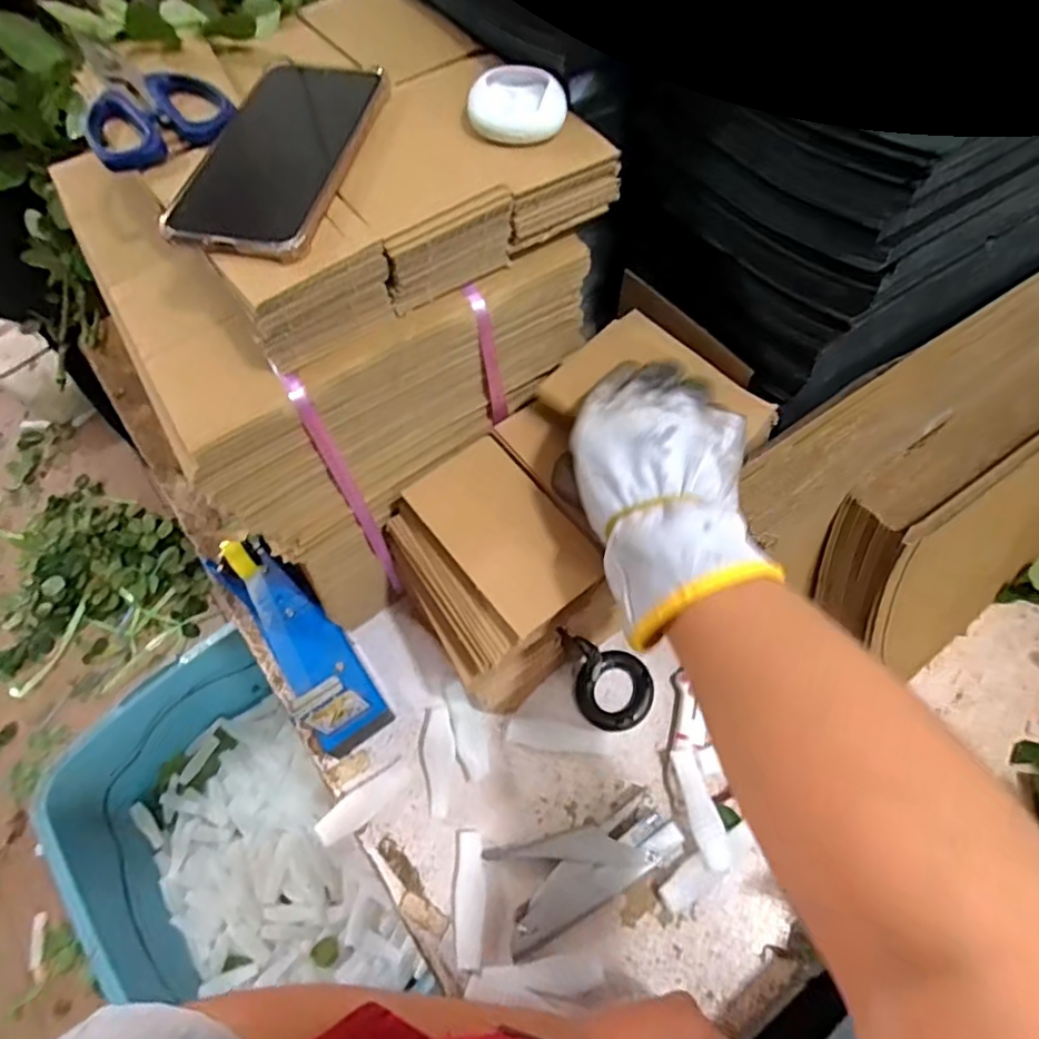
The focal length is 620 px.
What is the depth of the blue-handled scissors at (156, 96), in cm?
38.2
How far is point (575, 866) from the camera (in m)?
0.474
